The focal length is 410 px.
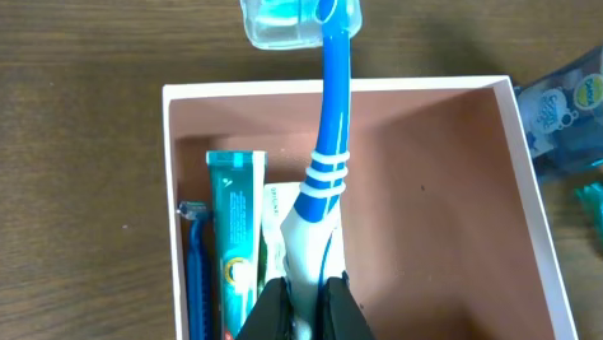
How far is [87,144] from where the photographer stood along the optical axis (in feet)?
0.857

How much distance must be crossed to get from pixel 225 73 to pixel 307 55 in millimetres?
64

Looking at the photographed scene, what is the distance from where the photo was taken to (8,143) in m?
0.251

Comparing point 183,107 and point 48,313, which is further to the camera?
point 48,313

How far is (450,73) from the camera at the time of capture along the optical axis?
340 mm

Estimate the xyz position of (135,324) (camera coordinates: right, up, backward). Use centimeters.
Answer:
(-9.7, -9.0, -24.7)

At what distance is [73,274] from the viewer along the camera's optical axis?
24.5 centimetres

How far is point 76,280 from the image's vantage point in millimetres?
245

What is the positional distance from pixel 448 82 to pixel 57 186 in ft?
0.785

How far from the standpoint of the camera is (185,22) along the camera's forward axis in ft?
0.965

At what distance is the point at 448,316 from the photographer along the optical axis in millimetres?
292

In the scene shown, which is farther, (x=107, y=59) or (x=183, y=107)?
(x=107, y=59)

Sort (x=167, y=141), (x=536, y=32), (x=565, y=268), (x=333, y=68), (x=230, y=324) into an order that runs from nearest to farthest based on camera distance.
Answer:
(x=333, y=68) → (x=167, y=141) → (x=230, y=324) → (x=565, y=268) → (x=536, y=32)

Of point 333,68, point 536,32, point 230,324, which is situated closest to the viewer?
point 333,68

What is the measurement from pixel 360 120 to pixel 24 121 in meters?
0.213

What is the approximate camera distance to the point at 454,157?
287 millimetres

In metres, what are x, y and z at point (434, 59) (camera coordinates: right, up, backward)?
(0.111, 0.093, -0.339)

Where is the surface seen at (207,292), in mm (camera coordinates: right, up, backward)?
(-55, -72, -249)

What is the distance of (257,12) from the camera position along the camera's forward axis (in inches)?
3.34

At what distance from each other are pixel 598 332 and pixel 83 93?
41.8cm

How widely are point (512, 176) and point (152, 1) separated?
0.871ft

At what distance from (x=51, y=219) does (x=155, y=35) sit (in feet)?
0.452

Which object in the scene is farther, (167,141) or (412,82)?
(412,82)
